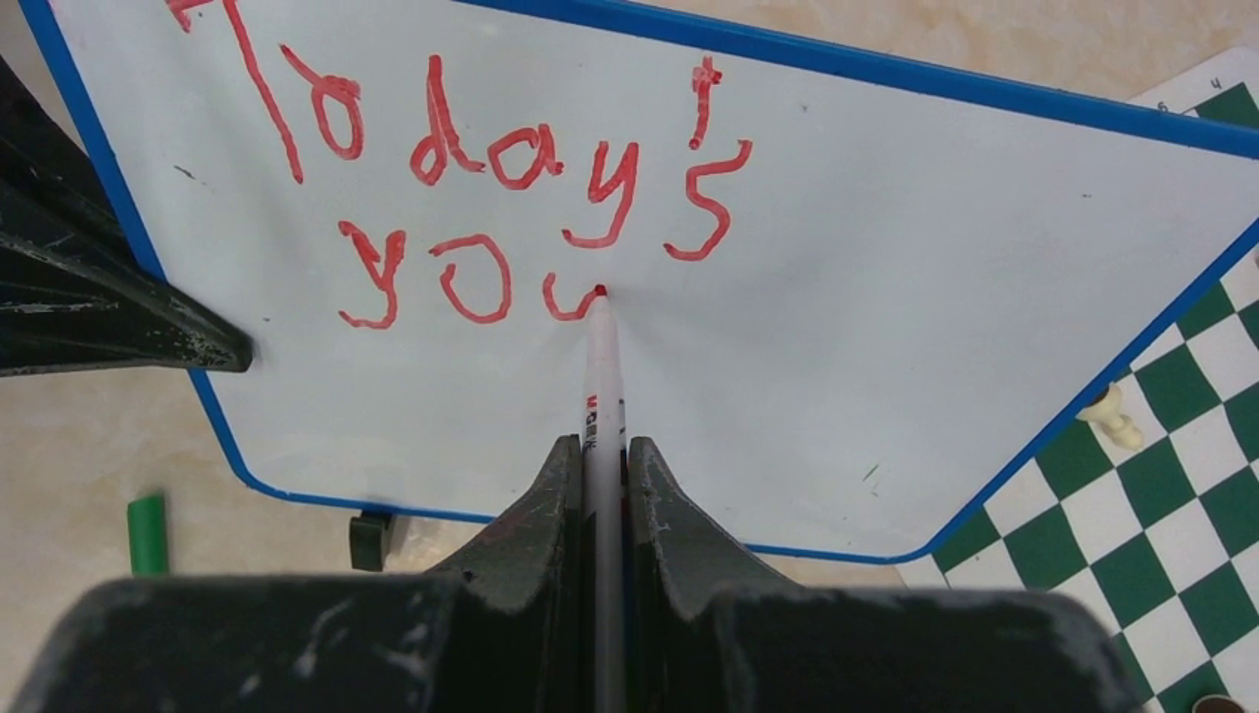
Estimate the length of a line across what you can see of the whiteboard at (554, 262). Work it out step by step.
Actual span ≈ 29.5 cm
Opposite edges: (122, 216), (1160, 327)
Span in pixels = √((1160 - 122)² + (327 - 216)²) = 1044 px
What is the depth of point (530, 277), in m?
0.18
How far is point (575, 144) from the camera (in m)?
0.15
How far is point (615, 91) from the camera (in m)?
0.14
